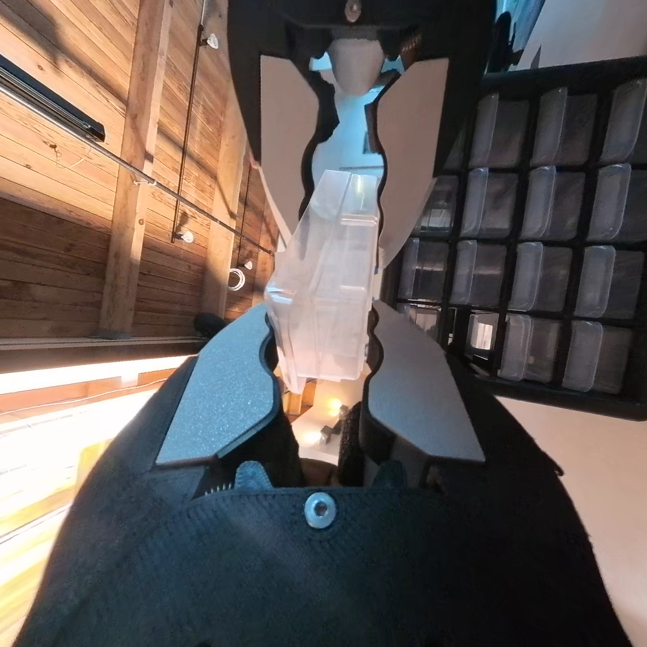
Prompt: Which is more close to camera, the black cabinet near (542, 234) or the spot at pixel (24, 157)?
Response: The black cabinet near (542, 234)

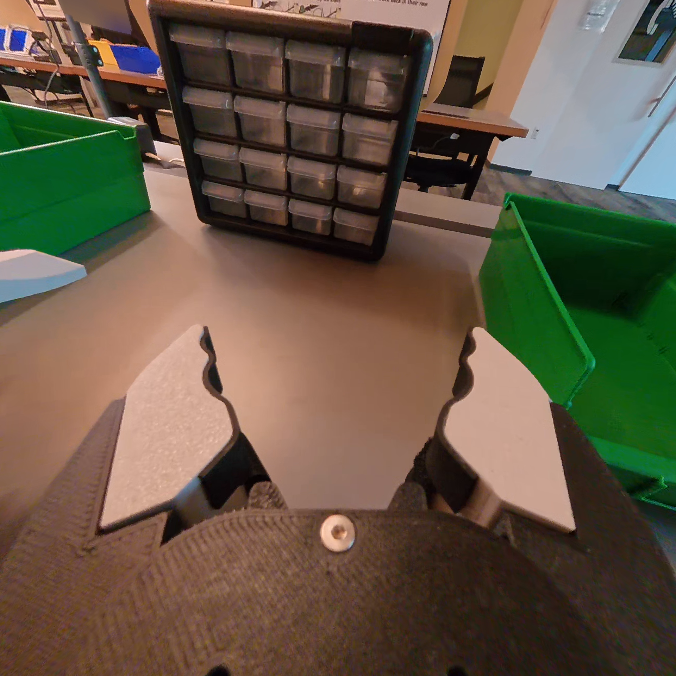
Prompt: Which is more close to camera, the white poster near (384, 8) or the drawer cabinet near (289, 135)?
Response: The drawer cabinet

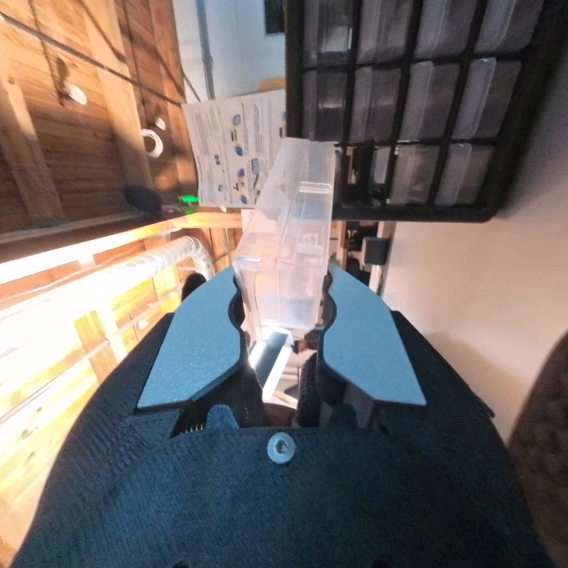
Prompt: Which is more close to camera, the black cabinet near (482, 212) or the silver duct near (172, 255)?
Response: The black cabinet

